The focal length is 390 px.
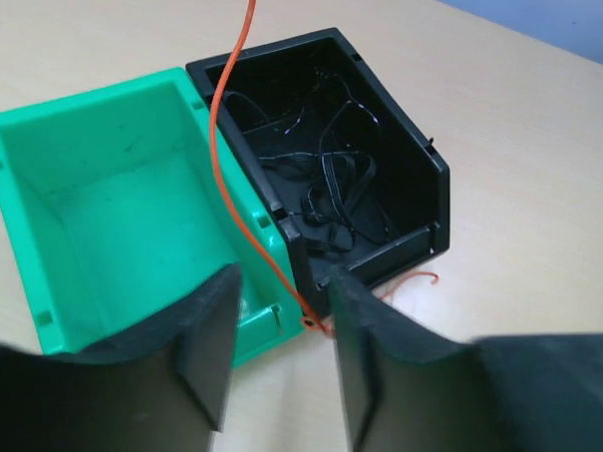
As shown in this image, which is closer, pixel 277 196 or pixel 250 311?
pixel 277 196

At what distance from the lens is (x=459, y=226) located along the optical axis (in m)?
0.33

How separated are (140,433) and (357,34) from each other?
0.43m

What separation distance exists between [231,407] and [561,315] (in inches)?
10.28

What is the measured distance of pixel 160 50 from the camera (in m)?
0.36

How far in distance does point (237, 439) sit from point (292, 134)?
8.97 inches

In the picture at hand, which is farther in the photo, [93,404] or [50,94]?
[50,94]

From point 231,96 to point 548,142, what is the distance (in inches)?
12.61

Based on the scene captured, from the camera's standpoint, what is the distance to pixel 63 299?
19.0cm

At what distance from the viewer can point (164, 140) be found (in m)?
0.28

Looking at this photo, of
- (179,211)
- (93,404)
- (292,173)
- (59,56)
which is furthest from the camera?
(59,56)

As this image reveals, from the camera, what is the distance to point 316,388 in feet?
0.83

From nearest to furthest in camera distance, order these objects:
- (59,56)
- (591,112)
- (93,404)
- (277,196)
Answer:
(93,404), (277,196), (59,56), (591,112)

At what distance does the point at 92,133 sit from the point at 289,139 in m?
0.15

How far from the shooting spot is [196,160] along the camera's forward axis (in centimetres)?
27.2

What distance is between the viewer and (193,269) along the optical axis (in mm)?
271

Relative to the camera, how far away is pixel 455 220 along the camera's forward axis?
32.9 cm

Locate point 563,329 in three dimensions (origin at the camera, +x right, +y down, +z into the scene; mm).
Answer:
(204, 81, 301)

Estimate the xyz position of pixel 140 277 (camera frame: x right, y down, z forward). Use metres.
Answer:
(-0.109, 0.035, 0.262)

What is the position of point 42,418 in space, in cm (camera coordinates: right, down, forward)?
(-2.7, 2.0, 3.9)

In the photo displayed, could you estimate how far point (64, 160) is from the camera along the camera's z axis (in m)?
0.25

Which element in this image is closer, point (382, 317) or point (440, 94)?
point (382, 317)

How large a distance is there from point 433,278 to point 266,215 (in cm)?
15.7
